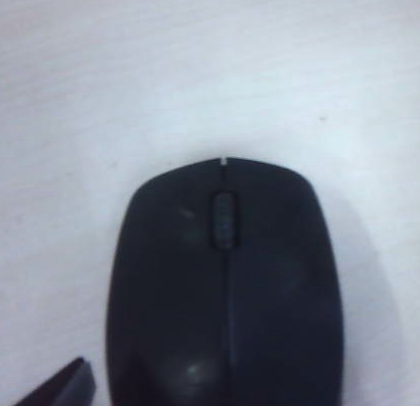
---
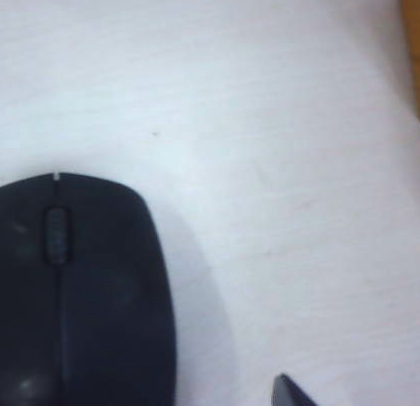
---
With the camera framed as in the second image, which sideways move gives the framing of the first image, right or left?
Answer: Left
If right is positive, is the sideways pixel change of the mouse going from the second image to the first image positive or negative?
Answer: Positive
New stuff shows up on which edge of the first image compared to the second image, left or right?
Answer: Left
